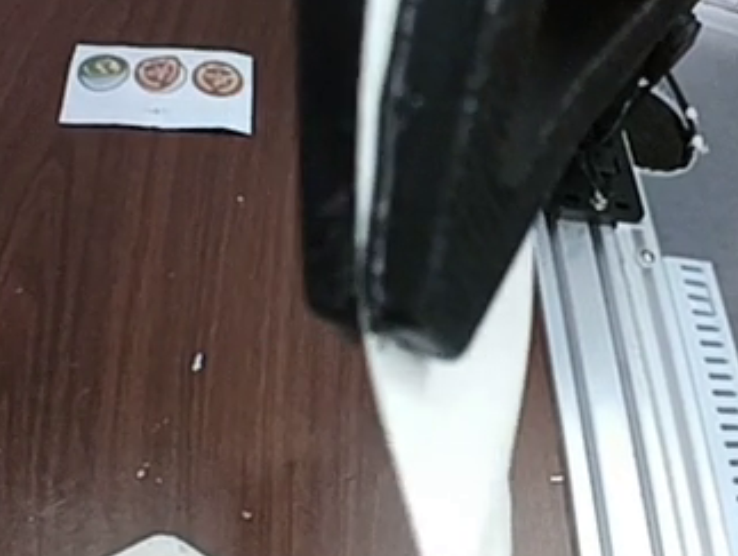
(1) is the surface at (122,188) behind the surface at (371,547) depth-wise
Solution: yes
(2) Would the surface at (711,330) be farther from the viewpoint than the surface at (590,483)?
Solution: yes
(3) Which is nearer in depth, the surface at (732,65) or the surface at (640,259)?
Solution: the surface at (640,259)
